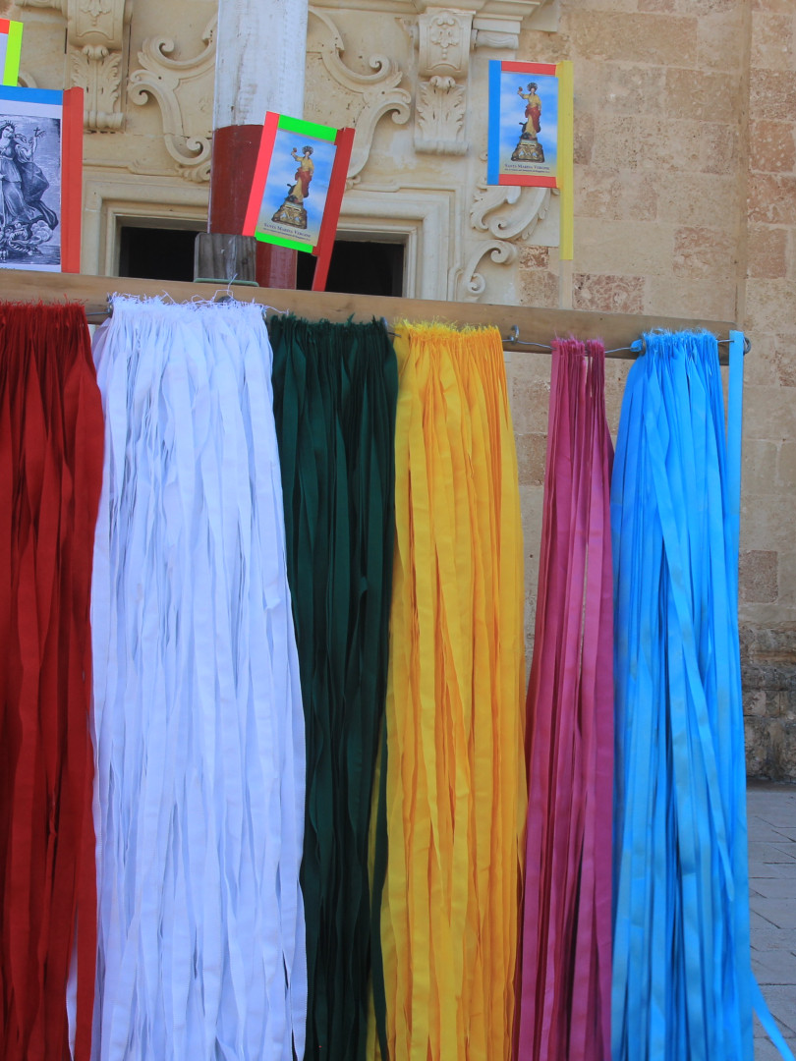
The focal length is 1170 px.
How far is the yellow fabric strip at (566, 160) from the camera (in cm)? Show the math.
Edges: (564, 60), (564, 259)
Real span: about 39.7 cm
Span in pixels = 259 - 60 = 199 px
Depth = focal length * real span / span in pixels = 1170 * 39.7 / 199 = 233.4 cm
